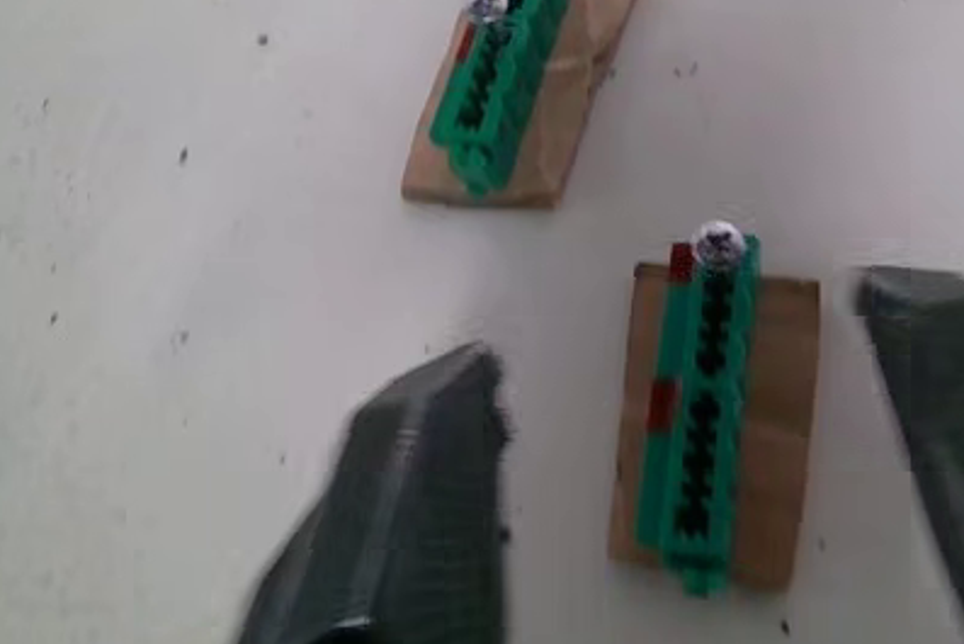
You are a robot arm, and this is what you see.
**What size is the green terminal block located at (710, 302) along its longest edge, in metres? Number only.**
0.038

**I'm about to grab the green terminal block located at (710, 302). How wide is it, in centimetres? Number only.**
1.1

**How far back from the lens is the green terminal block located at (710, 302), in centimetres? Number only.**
11.8

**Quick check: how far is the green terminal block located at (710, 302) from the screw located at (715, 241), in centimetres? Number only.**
0.8

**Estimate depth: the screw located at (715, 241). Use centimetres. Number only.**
12.0

